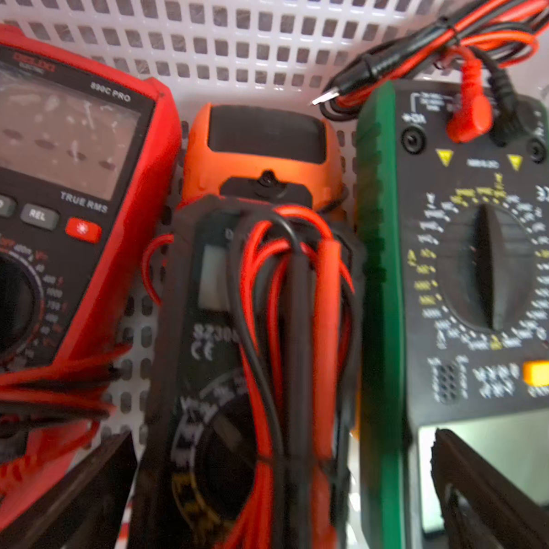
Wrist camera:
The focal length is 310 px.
| left or right the green multimeter near (476, 285) | right |
| the red multimeter near (6, 213) gripper-relative location (cm; use signs: + is left and down and forward) | [10.1, -5.5, 4.9] |
| the green multimeter near (476, 285) distance along gripper axis (cm) | 3.7 |
